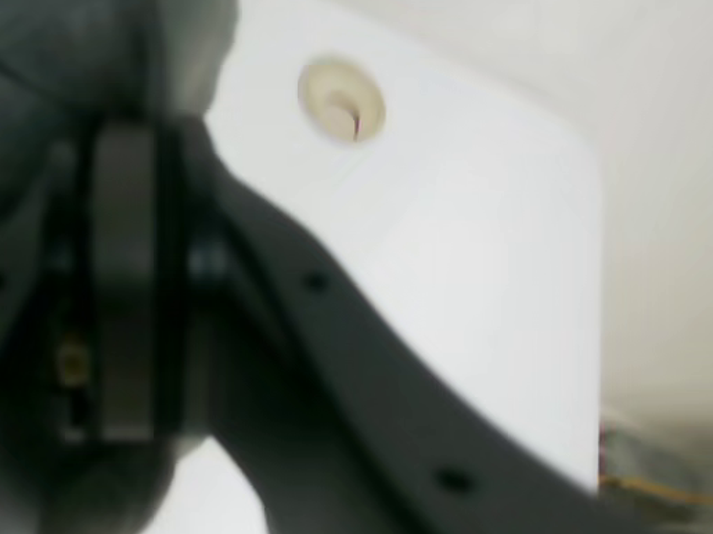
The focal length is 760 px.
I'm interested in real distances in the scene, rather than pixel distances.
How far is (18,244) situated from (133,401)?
0.086ft

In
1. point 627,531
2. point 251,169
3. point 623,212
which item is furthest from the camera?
point 623,212

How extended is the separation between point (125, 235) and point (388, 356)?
0.117 ft

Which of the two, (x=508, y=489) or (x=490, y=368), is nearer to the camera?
(x=508, y=489)

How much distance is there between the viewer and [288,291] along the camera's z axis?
3.26 inches

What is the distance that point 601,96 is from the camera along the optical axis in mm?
702

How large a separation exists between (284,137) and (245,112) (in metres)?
0.031

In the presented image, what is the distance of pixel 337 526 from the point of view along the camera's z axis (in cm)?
7.3

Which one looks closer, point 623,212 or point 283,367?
point 283,367

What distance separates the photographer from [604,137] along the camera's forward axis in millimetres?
749

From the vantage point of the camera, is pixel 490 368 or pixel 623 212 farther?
pixel 623 212

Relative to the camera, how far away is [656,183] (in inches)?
31.67

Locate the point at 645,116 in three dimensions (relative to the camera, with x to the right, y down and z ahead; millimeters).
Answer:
(236, -130, 721)

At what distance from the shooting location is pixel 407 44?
0.594 m

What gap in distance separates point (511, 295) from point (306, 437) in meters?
0.506

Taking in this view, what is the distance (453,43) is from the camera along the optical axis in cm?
65.1

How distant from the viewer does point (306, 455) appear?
7.8 cm

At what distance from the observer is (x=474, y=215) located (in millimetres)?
575

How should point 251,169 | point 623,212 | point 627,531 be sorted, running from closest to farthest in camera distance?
point 627,531 < point 251,169 < point 623,212

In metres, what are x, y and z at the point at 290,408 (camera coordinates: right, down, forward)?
(-0.007, 0.015, 0.080)

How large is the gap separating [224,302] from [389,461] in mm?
36

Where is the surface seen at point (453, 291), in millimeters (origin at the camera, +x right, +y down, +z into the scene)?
(60, 15, 544)

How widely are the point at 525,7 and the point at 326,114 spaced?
197 mm
